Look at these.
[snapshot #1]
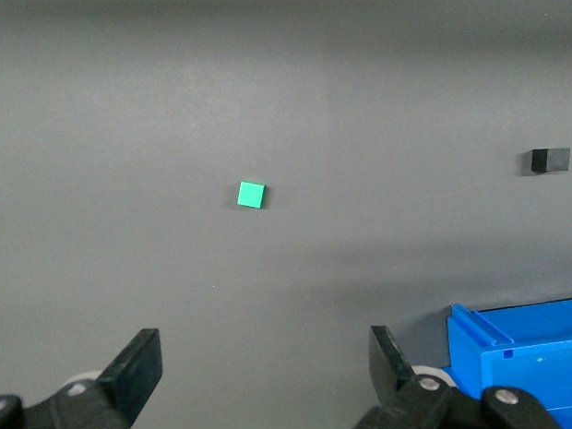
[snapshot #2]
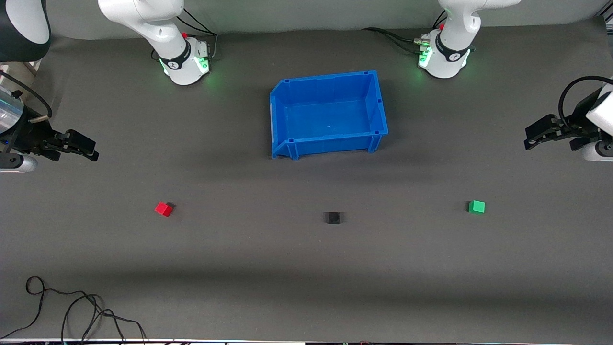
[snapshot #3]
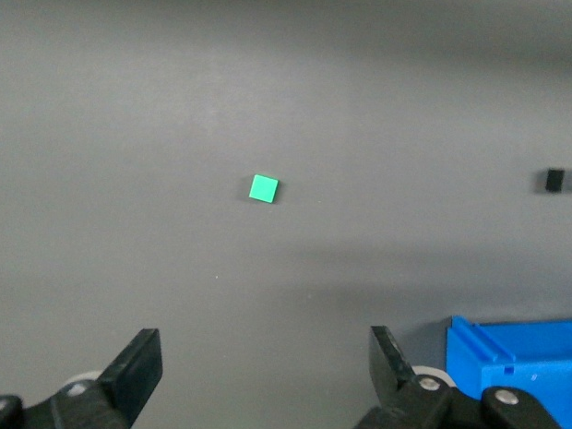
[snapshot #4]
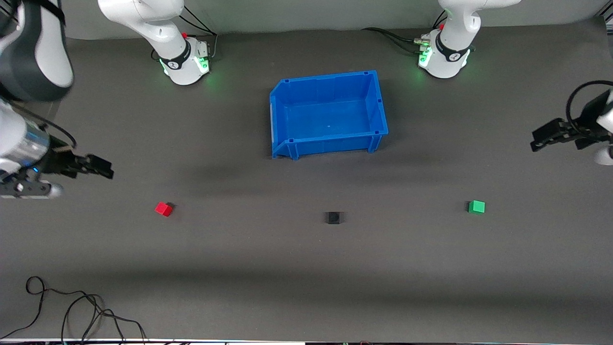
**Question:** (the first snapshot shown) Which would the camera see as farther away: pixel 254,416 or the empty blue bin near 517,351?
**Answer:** Pixel 254,416

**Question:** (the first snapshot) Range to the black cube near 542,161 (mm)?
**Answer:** 561 mm

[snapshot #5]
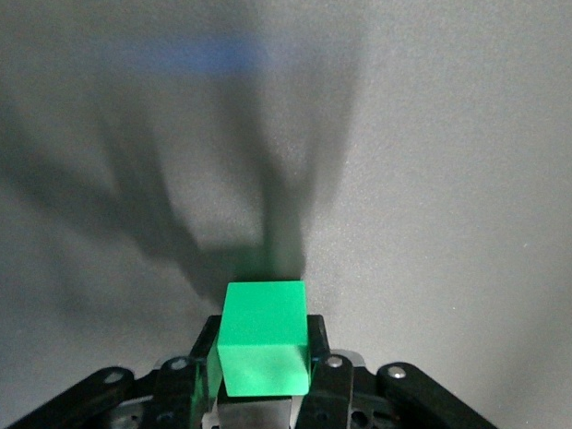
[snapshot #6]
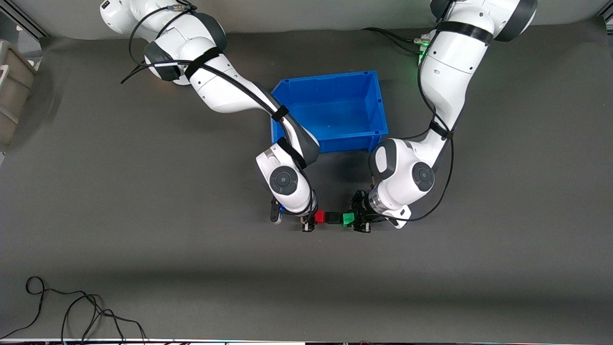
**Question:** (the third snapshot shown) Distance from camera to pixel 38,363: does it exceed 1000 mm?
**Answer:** No

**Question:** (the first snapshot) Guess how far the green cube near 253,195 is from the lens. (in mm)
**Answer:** 572 mm

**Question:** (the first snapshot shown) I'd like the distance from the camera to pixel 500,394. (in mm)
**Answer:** 97 mm

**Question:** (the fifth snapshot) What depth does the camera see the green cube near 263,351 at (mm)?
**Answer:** 131 mm

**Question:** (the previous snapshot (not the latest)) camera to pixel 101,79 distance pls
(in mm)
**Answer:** 116 mm

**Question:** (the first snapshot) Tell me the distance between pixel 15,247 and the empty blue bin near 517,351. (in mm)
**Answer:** 777 mm

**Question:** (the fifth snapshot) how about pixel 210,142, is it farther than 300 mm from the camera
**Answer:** No

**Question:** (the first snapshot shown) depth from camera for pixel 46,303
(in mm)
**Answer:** 608 mm

